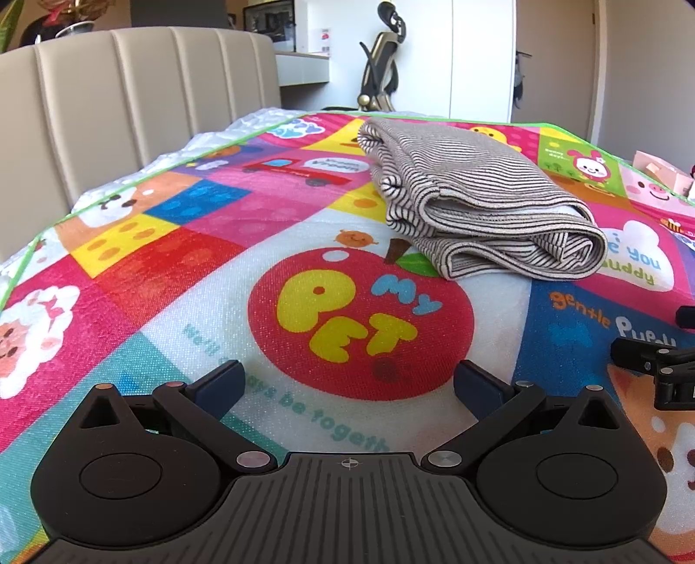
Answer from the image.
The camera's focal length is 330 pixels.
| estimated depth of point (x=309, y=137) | 56 centimeters |
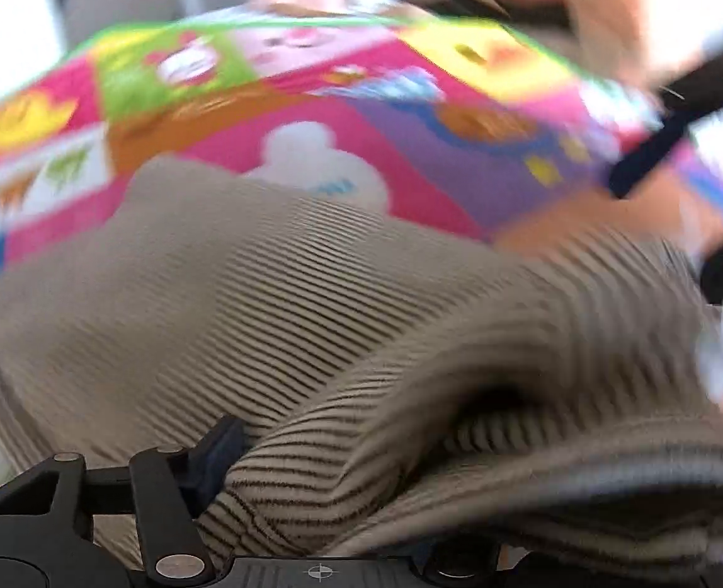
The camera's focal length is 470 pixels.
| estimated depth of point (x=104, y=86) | 51 centimeters |
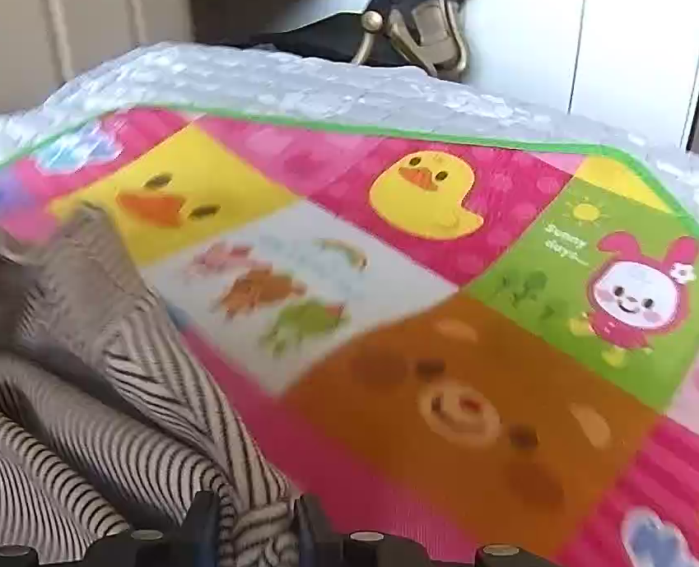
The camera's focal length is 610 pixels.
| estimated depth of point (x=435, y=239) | 55 centimeters |
